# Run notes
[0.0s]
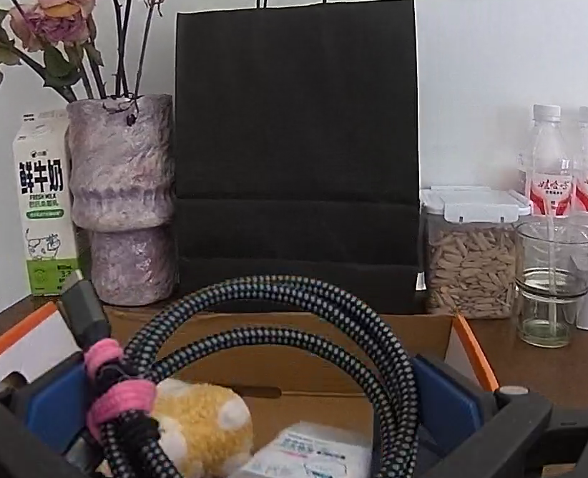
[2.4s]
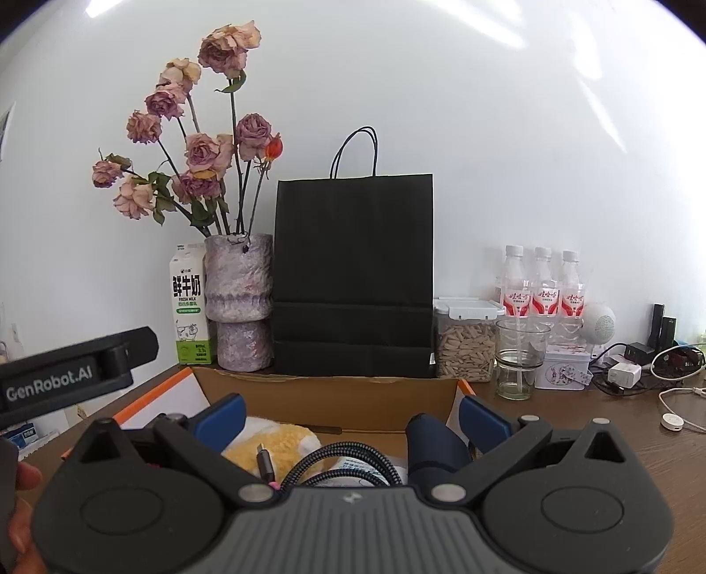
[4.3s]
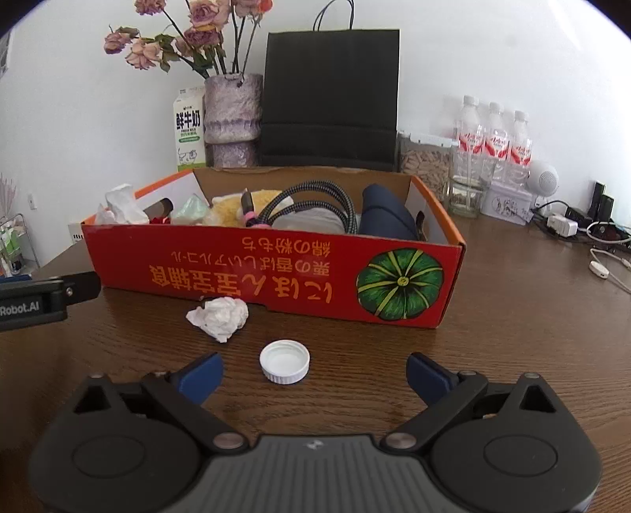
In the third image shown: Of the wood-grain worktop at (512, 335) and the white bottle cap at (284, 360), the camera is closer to the white bottle cap.
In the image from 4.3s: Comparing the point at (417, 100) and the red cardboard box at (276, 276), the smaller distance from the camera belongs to the red cardboard box at (276, 276).
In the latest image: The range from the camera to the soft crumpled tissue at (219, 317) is 19 cm.
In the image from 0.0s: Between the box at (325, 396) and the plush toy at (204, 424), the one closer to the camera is the plush toy.
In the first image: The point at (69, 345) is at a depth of 41 cm.
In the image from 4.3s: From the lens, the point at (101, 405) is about 7 cm away.
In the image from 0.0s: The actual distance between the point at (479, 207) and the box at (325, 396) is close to 25 cm.
